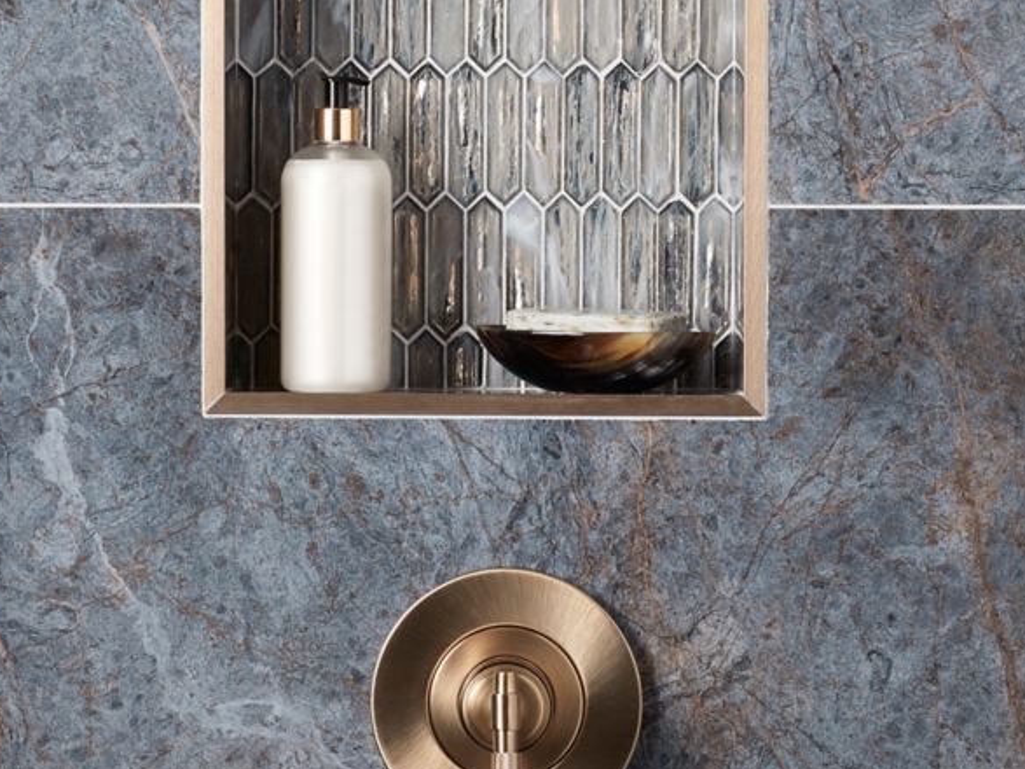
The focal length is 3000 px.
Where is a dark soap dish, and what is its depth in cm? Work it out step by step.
Pixel: (596, 357)
Opposite edges: (486, 348), (708, 352)
Size in pixels = sqrt((708 - 486)^2 + (352 - 348)^2) = 222 px
True size: about 13.3 cm
Distance = focal length * true size / size in pixels = 3000 * 13.3 / 222 = 179.7 cm
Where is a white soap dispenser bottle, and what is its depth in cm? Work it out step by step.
Pixel: (337, 257)
Opposite edges: (334, 392), (339, 77)
Size in pixels = sqrt((339 - 334)^2 + (392 - 77)^2) = 315 px
True size: about 18.9 cm
Distance = focal length * true size / size in pixels = 3000 * 18.9 / 315 = 180.0 cm
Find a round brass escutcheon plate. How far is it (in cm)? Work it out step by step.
Pixel: (461, 698)
Opposite edges: (371, 692), (641, 705)
Size in pixels = sqrt((641 - 371)^2 + (705 - 692)^2) = 270 px
True size: about 16.3 cm
Distance = focal length * true size / size in pixels = 3000 * 16.3 / 270 = 181.1 cm
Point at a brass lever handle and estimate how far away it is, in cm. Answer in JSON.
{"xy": [509, 759], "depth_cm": 176.6}
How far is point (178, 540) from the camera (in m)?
1.812
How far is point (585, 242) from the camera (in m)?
1.892
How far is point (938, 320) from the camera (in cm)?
180.5
